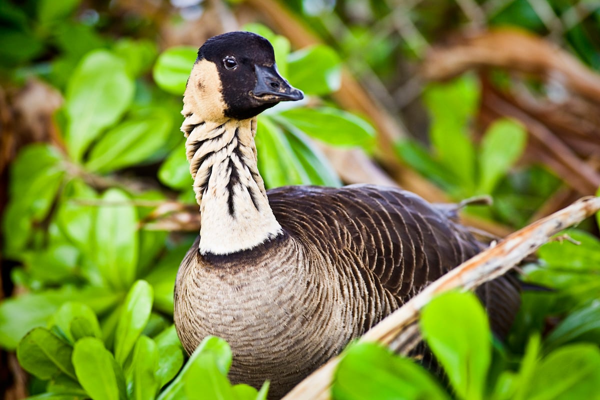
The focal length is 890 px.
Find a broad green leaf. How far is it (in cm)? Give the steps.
Position in the image: (453, 126)
Edges: (450, 82), (462, 195)
Size in the image = √((462 − 450)² + (195 − 82)²) = 114 px
Physical size ≈ 11.0 cm
Depth = focal length × physical size ÷ size in the image = 890 × 11.0 ÷ 114 = 85.9 cm
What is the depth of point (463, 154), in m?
0.83
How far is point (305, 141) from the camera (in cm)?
65.2
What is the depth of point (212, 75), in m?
0.48
